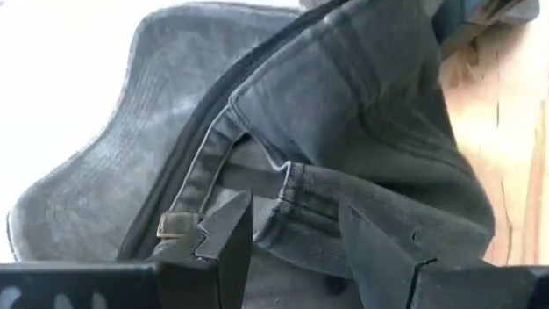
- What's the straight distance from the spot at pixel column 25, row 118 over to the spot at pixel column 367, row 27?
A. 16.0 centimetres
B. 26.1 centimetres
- B. 26.1 centimetres
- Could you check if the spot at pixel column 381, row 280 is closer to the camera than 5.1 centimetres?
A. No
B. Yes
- A. No
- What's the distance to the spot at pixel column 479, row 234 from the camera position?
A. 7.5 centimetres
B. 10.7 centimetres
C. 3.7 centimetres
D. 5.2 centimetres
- B. 10.7 centimetres
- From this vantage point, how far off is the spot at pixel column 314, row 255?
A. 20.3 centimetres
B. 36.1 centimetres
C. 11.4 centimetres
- C. 11.4 centimetres
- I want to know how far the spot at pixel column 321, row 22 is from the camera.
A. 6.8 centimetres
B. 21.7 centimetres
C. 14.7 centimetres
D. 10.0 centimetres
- D. 10.0 centimetres
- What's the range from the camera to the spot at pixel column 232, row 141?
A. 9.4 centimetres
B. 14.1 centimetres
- B. 14.1 centimetres
